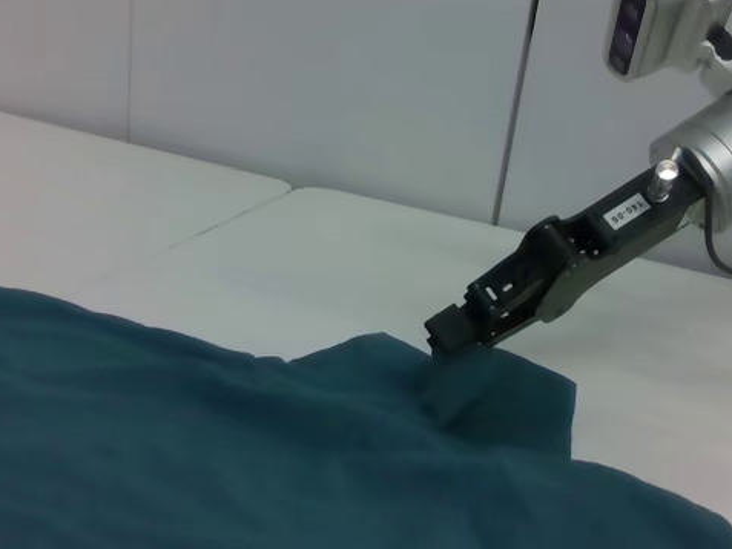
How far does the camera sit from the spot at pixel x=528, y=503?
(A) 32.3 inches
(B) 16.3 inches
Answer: B
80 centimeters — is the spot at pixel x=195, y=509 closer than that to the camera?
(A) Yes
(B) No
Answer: A
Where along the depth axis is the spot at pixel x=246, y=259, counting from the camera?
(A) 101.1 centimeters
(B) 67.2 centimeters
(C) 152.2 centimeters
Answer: B
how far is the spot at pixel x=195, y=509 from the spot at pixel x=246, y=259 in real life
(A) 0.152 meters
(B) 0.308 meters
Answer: B
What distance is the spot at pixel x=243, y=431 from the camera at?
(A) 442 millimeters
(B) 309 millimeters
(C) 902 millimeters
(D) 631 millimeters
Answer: A
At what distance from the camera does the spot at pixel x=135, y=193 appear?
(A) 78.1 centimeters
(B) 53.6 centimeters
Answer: A
